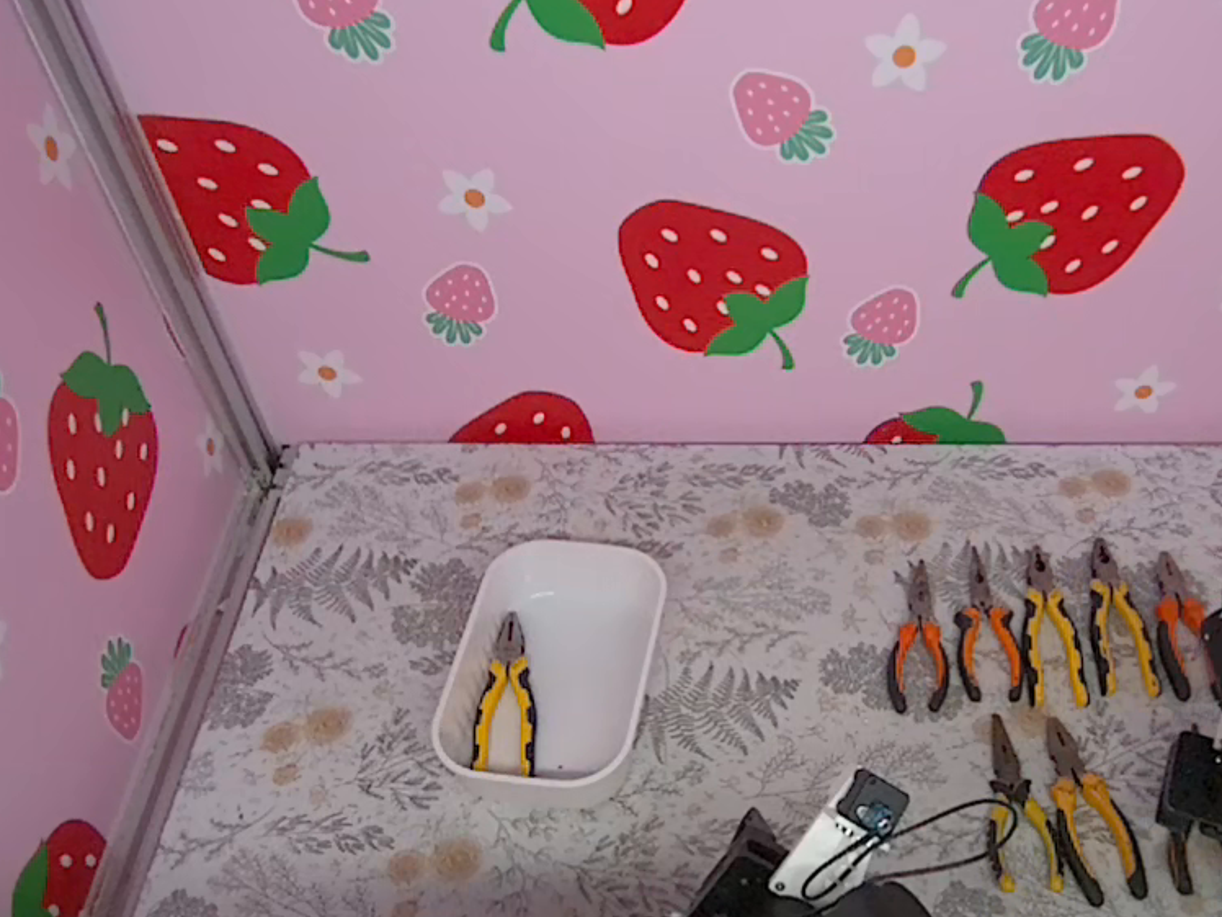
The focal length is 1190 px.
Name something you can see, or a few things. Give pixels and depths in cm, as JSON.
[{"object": "orange black pliers in box", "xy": [966, 623], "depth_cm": 108.8}, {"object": "white plastic storage box", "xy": [590, 613], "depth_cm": 109.1}, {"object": "yellow black combination pliers", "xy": [510, 667], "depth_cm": 104.8}]
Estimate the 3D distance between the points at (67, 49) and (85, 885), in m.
0.653
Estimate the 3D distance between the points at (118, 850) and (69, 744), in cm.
9.8
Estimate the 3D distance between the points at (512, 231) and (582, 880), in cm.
56.9
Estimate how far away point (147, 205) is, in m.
1.007
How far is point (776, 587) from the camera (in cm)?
113.0
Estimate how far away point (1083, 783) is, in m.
0.978
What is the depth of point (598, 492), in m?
1.204
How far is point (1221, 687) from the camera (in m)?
0.818
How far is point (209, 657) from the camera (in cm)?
111.8
